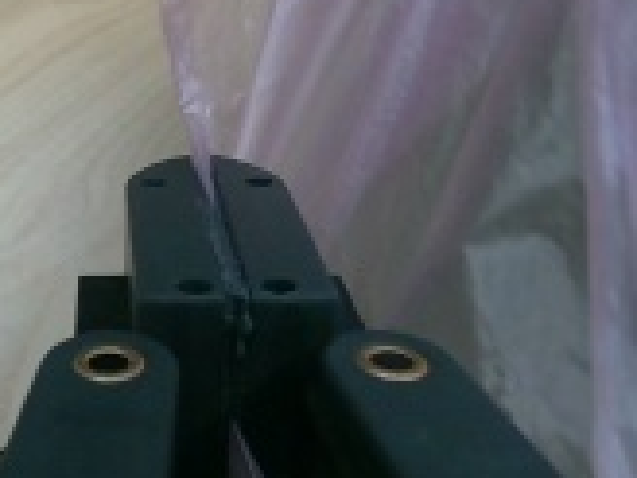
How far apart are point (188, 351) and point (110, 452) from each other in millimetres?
22

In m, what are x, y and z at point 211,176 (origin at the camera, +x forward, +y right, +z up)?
(0.127, -0.016, 0.009)

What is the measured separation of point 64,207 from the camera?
0.267 metres

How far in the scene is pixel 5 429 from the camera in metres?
0.219

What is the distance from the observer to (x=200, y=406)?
8.7cm

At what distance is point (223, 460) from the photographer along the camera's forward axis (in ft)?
0.292

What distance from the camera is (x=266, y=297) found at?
0.086 metres

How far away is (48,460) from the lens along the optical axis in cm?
6.2

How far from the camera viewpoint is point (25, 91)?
0.290 meters

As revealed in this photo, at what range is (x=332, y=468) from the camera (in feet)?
0.267

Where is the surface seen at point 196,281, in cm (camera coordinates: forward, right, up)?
(8.8, -1.3, -0.4)
